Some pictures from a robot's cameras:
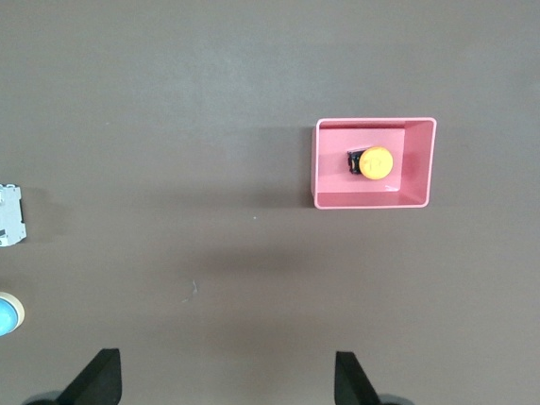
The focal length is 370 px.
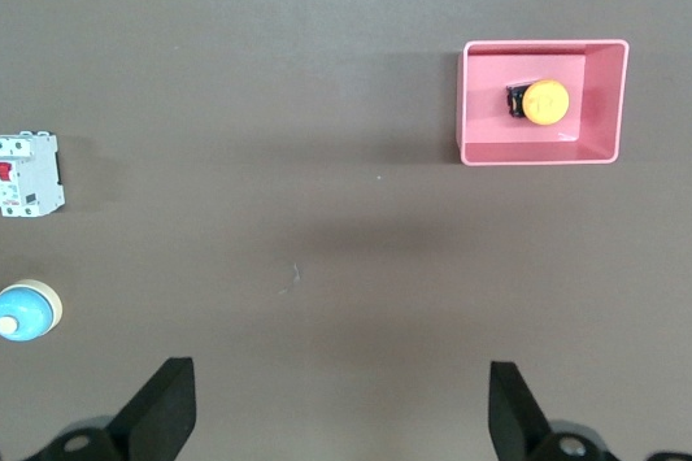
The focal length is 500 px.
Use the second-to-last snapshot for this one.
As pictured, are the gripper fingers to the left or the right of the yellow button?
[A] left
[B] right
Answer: A
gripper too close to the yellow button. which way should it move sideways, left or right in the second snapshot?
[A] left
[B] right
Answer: A
